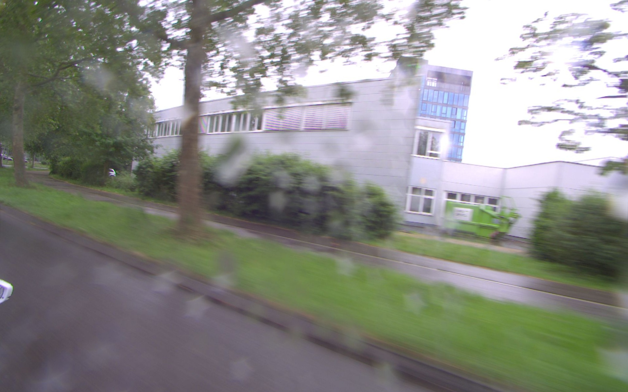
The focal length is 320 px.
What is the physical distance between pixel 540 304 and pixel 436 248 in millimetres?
6435

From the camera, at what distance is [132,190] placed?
86.5 ft

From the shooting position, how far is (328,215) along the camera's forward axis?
1326 centimetres

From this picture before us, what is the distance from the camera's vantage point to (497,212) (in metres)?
28.4

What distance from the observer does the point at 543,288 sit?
8.03 meters

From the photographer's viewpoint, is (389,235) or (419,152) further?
(419,152)

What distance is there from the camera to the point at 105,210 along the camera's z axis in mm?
12901

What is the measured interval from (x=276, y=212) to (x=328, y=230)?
2.97 m

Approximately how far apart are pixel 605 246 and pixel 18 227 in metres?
15.9

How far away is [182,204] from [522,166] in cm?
2696

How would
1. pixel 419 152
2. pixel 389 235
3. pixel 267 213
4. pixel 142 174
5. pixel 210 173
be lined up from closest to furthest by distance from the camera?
pixel 389 235
pixel 267 213
pixel 210 173
pixel 142 174
pixel 419 152

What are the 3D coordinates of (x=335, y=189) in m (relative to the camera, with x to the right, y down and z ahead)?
(0.86, -0.62, 13.92)

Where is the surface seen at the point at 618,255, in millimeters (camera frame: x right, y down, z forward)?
(8351, 1336, 8889)

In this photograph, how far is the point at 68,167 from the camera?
1490 inches

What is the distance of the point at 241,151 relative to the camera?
97.5ft

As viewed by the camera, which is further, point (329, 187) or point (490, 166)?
point (490, 166)

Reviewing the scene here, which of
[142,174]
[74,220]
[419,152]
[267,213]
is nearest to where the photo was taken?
[74,220]

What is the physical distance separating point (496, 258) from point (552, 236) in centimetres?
214

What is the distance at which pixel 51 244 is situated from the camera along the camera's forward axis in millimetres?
7029

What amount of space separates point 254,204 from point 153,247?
29.7ft

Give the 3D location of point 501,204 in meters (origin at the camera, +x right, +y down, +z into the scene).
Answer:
(16.26, -0.06, 28.24)

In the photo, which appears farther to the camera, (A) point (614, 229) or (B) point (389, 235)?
(B) point (389, 235)

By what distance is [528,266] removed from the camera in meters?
10.8
